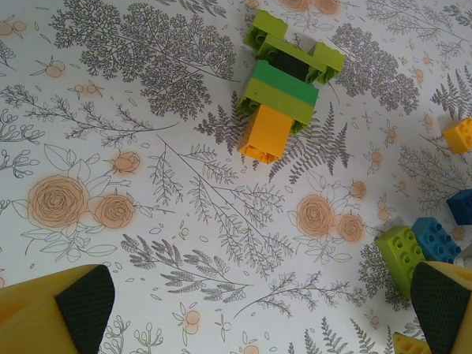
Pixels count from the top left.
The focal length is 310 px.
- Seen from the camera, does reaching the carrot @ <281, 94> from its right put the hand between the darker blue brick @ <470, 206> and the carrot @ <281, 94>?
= yes
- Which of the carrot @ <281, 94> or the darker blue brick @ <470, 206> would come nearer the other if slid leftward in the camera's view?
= the darker blue brick
